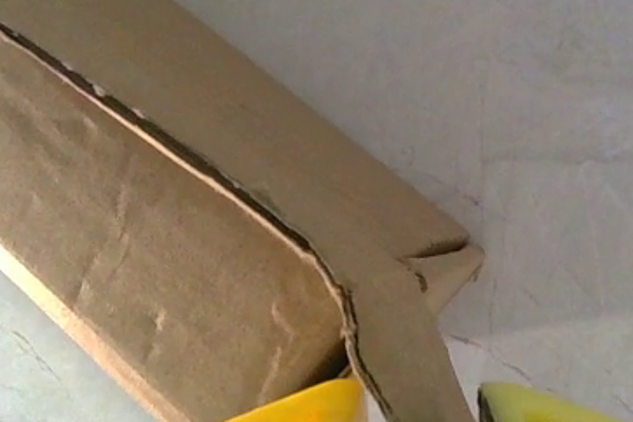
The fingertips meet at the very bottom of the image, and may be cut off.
Aiming the tool tip at the paper box at (89, 194) without moving forward requires 66mm left and 6mm up.
Along where the gripper points, the separation between its tips and the paper box at (89, 194) is 51mm.
